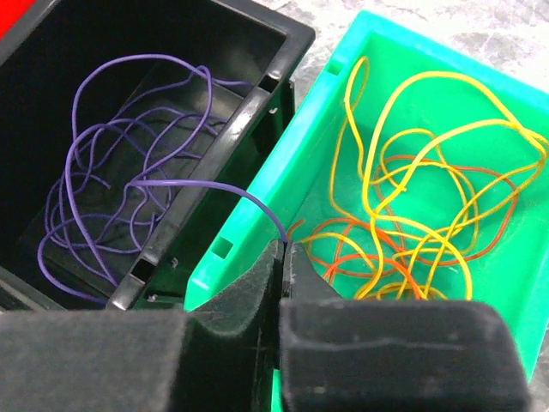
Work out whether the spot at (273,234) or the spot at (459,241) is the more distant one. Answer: the spot at (459,241)
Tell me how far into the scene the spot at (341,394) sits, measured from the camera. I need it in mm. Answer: 29 mm
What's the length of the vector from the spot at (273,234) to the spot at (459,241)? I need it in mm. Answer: 110 mm
